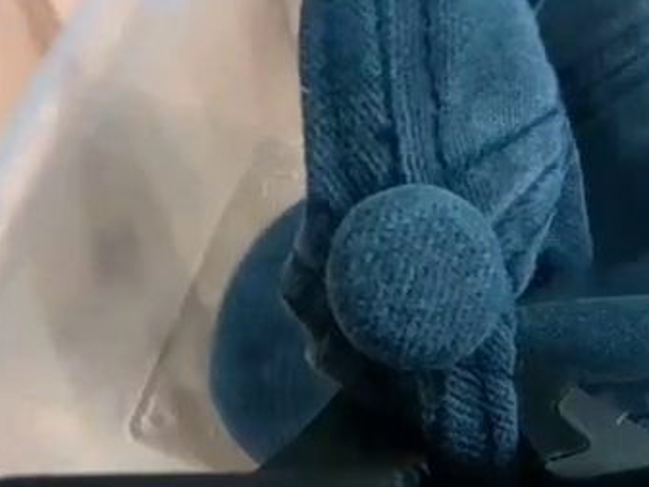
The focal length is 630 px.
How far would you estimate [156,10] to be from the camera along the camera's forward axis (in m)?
0.29

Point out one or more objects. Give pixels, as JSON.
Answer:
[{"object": "clear container", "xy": [25, 199]}, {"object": "slate-blue cap", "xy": [517, 239]}]

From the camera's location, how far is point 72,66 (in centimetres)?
28.5

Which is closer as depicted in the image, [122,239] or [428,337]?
[428,337]

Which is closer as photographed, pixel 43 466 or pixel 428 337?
pixel 428 337

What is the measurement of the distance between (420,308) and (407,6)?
0.04 m

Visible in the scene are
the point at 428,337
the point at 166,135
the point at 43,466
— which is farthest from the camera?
the point at 166,135

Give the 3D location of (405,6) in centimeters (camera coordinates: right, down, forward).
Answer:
(1.1, -3.1, 8.1)

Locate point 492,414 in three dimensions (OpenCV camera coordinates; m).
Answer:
(0.019, 0.019, 0.068)

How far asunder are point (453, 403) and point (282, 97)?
24.4 centimetres

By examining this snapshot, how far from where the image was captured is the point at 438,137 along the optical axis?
0.08m

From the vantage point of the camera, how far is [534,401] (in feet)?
0.23

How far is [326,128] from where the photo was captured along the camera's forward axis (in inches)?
3.06

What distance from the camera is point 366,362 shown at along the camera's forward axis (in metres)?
0.07

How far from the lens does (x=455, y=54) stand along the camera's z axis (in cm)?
8.0

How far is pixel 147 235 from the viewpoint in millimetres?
274

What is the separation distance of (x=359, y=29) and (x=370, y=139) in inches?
0.57

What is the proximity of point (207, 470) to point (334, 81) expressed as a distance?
22.2cm
